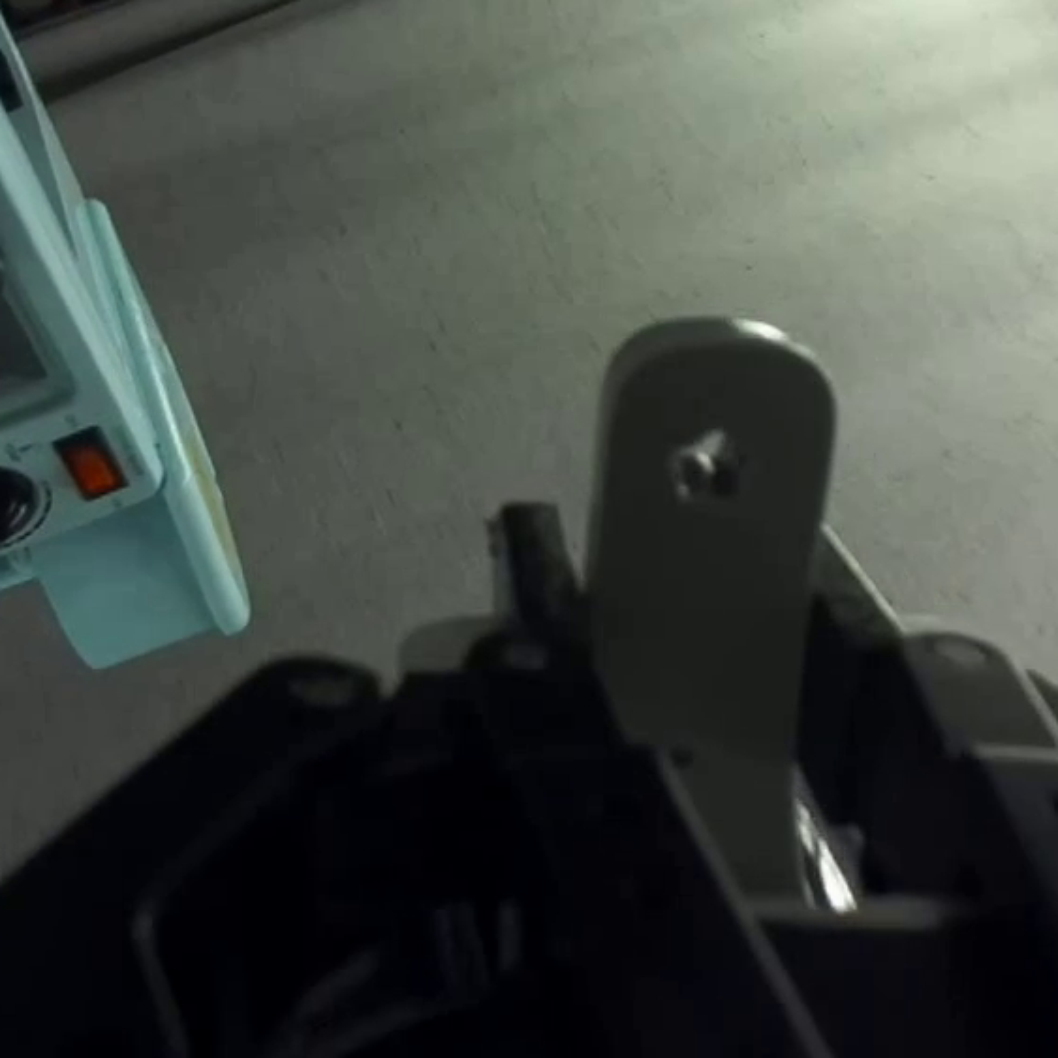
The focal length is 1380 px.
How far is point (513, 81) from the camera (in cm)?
164.5
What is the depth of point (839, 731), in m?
0.14
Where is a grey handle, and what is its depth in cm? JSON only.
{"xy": [709, 545], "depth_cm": 14.1}
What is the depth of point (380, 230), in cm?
154.9
